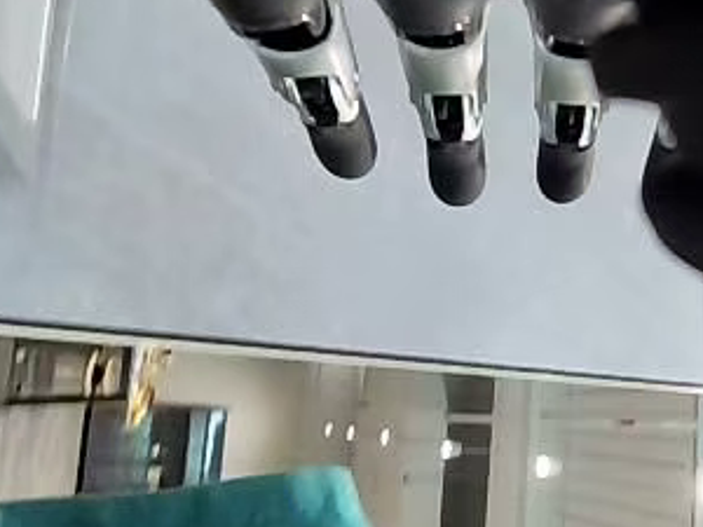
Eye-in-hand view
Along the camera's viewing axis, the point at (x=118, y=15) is 69 cm out.
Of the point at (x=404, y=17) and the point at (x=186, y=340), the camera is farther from the point at (x=186, y=340).
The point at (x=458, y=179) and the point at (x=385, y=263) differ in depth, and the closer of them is the point at (x=458, y=179).
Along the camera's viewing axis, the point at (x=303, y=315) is 69 cm out.
